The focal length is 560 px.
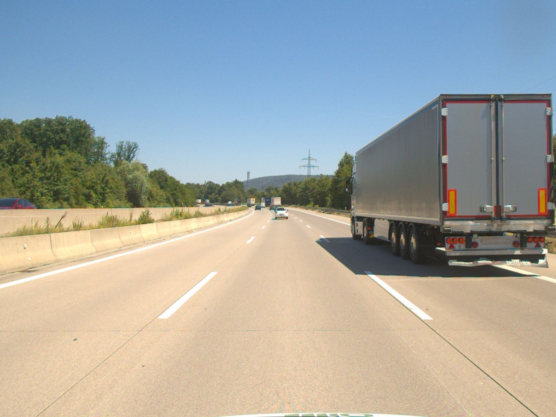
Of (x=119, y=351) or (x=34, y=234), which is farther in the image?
(x=34, y=234)

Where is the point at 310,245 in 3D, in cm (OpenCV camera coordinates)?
(127, 139, 2196)

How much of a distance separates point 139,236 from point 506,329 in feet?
73.1

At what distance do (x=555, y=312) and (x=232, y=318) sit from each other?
4.58 m

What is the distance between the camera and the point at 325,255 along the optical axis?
17373mm

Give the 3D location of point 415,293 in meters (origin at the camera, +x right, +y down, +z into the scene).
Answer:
(2.40, 1.41, 9.74)

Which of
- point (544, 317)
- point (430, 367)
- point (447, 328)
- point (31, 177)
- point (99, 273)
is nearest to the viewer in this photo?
point (430, 367)

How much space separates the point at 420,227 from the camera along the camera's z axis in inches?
587

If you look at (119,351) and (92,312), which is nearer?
(119,351)

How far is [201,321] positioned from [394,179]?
1140cm

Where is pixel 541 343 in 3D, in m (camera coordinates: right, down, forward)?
(2.93, 1.43, 6.12)

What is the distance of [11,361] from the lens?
18.6 feet

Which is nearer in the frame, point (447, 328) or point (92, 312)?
point (447, 328)

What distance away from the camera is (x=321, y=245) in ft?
71.5

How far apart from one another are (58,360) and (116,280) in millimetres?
6470

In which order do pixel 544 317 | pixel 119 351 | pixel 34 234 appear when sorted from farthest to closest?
pixel 34 234
pixel 544 317
pixel 119 351

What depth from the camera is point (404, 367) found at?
524cm

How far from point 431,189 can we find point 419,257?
8.67 feet

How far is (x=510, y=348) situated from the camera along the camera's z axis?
19.5 ft

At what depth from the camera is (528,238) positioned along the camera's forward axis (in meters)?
11.6

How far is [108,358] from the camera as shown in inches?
223

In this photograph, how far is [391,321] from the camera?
731 centimetres

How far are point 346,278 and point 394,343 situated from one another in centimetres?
564
